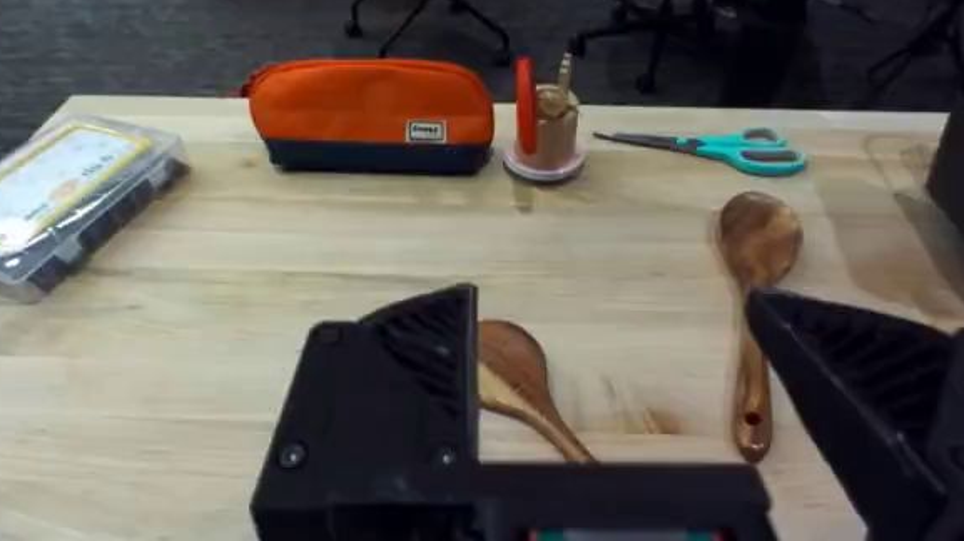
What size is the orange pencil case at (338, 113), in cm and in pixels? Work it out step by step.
Real size ≈ 23.4 cm
Edge pixels: (249, 112), (493, 117)
Size in pixels = √((493 - 249)² + (117 - 112)²) = 244 px
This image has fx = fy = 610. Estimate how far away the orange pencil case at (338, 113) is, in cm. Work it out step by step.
Depth = focal length × real size / size in pixels = 610 × 23.4 / 244 = 58.5 cm
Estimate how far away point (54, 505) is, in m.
0.373
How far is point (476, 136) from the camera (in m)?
0.589
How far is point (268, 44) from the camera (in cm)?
275.3
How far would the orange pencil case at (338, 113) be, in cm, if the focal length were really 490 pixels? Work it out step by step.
Depth = focal length × real size / size in pixels = 490 × 23.4 / 244 = 47.0 cm
